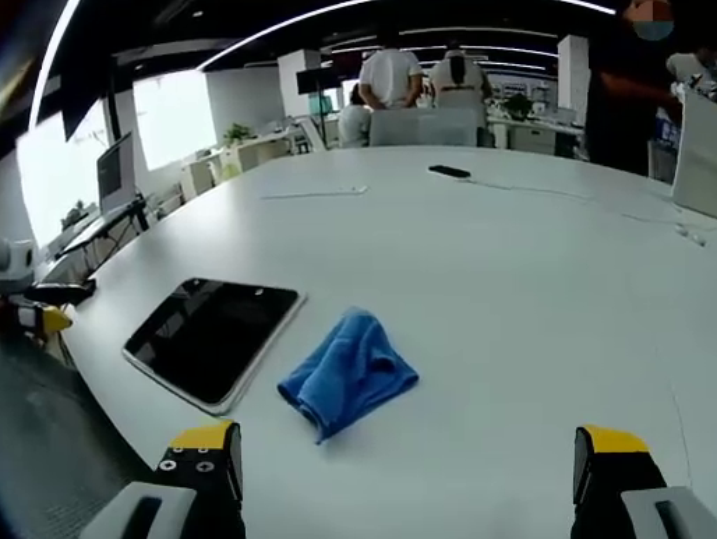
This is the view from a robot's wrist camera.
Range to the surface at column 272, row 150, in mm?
3900 mm.

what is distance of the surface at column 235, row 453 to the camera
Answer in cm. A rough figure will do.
9 cm.

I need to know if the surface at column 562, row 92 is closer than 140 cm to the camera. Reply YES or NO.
NO.

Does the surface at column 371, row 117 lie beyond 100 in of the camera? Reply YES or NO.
NO.

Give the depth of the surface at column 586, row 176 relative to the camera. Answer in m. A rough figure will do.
0.64 m.

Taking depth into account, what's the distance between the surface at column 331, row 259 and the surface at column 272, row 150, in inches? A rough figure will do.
162 in.

